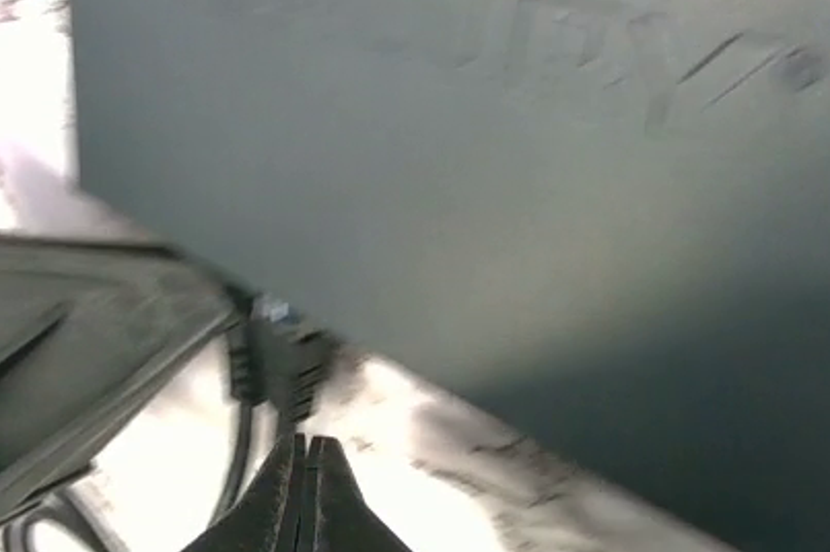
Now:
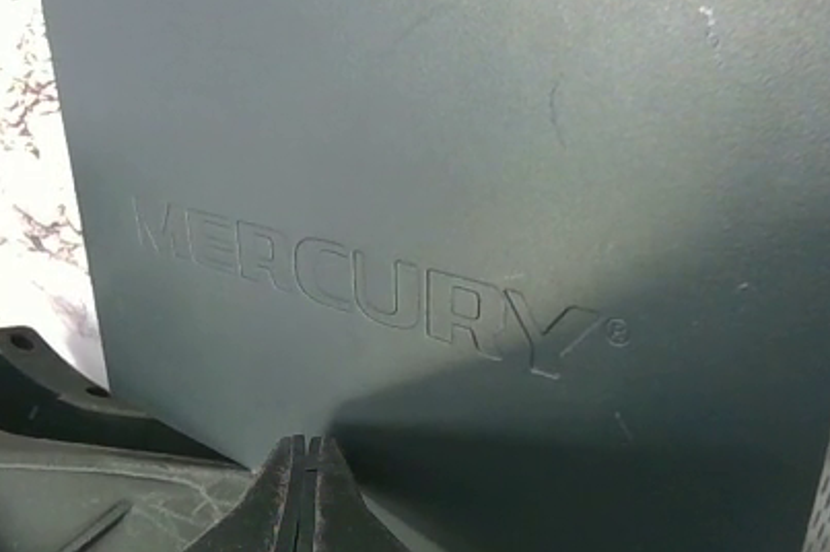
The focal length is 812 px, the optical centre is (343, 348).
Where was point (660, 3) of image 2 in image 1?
out of view
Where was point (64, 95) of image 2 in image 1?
out of view
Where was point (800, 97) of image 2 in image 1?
out of view
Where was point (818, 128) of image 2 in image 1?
out of view
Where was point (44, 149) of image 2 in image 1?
out of view
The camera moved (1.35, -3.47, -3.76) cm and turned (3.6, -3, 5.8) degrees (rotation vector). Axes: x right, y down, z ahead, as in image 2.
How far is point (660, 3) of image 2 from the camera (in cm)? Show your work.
Same point in image 1: out of view, so can't triangulate
Depth by eye ~ 8.4 cm
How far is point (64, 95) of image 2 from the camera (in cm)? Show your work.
Same point in image 1: out of view, so can't triangulate
Depth by eye ~ 17.2 cm
